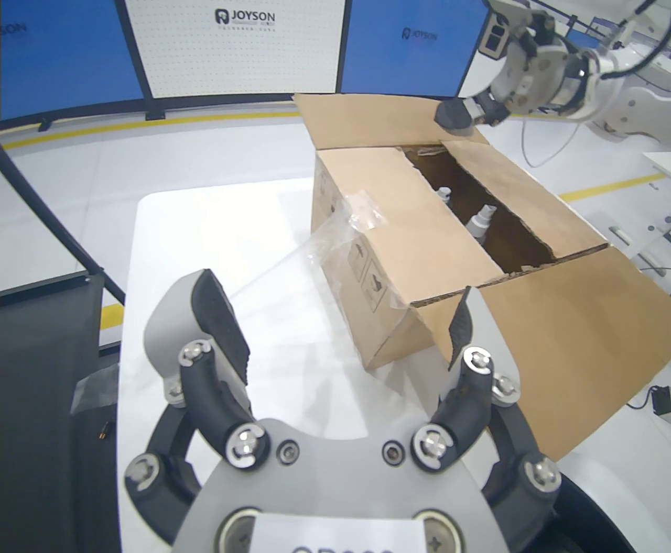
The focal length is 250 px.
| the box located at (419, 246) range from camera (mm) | 234 |
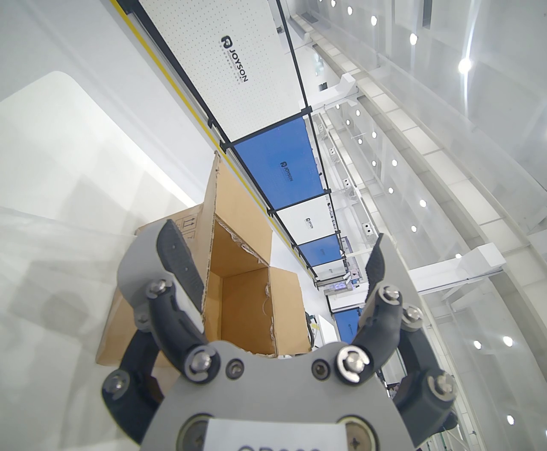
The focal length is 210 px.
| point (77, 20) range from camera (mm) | 1028 |
